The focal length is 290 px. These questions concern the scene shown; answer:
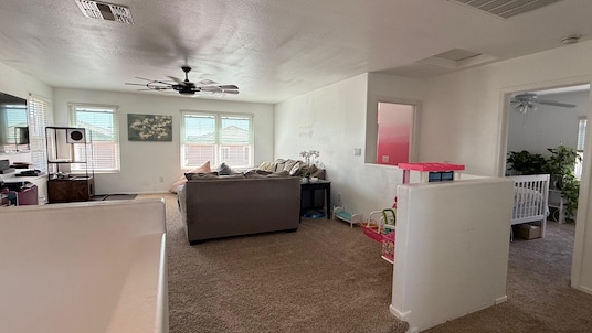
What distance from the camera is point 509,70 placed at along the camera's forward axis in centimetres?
341

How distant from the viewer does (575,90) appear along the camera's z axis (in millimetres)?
5373

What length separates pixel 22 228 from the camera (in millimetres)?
1325

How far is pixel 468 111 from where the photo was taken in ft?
13.0

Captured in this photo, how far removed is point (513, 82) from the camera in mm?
3390

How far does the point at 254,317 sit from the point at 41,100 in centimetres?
608

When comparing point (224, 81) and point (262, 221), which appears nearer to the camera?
point (262, 221)

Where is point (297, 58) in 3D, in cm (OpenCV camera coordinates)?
(3, -138, 369)

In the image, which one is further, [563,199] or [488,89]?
[563,199]

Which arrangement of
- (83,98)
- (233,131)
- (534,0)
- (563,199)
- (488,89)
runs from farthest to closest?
(233,131)
(83,98)
(563,199)
(488,89)
(534,0)

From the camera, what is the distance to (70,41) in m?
3.21

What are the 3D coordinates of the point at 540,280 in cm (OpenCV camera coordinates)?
(246, 115, 282)

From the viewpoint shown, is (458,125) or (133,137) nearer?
(458,125)

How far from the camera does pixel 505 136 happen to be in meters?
3.57

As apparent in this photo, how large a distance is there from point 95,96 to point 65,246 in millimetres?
6258

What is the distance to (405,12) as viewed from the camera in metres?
2.30

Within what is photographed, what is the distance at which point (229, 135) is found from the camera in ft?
25.1

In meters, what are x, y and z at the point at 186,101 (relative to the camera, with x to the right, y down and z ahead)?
(-2.65, -1.56, 7.07)

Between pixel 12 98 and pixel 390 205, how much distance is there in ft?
18.3

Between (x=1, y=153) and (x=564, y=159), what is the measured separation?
8.90 metres

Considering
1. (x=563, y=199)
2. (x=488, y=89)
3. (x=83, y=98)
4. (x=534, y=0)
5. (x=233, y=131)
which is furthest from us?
(x=233, y=131)

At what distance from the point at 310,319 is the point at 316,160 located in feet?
12.8

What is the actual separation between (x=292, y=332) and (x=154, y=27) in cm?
288
